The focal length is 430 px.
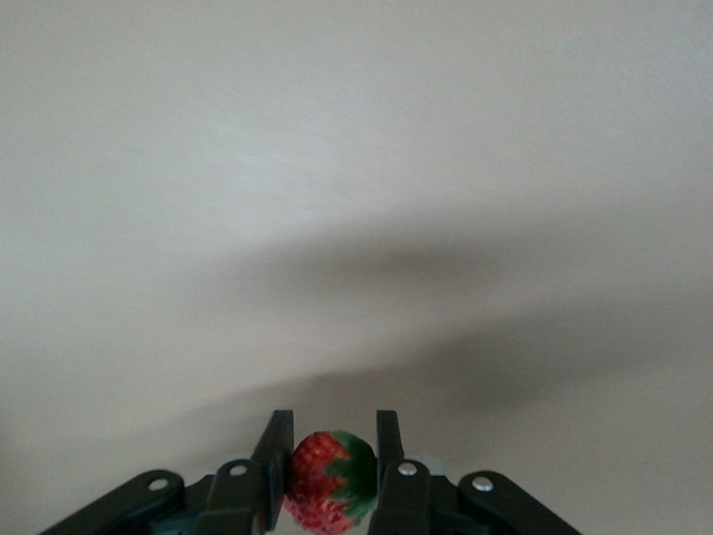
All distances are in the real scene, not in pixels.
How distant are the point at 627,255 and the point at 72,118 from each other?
254 mm

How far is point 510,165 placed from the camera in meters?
0.190

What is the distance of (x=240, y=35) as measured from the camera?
7.16 inches

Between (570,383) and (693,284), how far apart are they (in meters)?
0.071

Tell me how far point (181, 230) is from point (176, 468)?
0.384 feet

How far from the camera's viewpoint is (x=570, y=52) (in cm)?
18.3

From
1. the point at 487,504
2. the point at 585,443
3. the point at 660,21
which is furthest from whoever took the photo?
the point at 585,443

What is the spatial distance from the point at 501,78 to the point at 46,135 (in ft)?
0.656

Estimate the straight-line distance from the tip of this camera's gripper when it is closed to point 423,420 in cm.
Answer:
6.0

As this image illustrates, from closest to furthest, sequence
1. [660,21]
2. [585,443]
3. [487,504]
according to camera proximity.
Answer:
[487,504], [660,21], [585,443]

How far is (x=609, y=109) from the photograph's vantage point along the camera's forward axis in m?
0.186

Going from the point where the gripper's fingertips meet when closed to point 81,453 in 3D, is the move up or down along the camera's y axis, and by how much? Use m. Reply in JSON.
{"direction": "down", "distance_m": 0.026}

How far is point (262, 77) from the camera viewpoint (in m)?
0.184

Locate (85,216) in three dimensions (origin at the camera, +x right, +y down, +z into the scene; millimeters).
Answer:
(-124, -25, 193)

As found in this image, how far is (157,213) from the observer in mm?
193

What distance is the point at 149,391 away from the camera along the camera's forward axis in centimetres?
20.5

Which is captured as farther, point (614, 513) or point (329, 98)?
point (614, 513)

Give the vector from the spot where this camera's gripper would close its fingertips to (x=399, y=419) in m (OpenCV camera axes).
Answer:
(0.029, 0.008, 0.042)

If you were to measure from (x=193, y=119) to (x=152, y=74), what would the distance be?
25mm

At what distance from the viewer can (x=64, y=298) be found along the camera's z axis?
0.650 ft

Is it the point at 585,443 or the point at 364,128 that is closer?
the point at 364,128

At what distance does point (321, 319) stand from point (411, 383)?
2.07 inches

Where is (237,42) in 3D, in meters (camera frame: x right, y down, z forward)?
(-0.052, -0.098, 0.182)

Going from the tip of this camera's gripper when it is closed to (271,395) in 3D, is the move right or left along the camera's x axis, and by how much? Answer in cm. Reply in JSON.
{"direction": "left", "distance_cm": 3.2}

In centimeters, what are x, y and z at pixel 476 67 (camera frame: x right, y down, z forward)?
(5.0, -8.8, 18.4)

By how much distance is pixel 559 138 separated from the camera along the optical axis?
0.616 feet
